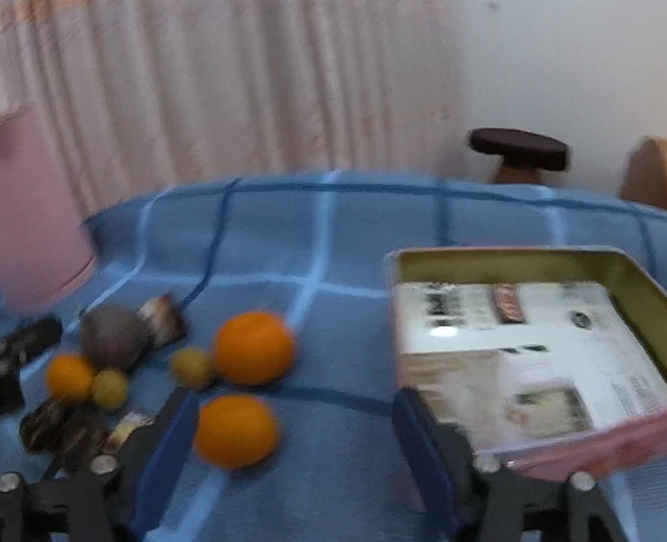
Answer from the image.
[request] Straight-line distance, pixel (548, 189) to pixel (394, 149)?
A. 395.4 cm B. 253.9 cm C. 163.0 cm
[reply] C.
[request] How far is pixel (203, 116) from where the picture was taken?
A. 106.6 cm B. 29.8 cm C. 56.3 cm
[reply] A.
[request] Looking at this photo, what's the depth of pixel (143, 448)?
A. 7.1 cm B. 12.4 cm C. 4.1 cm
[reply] A.
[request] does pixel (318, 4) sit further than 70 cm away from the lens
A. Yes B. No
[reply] A.
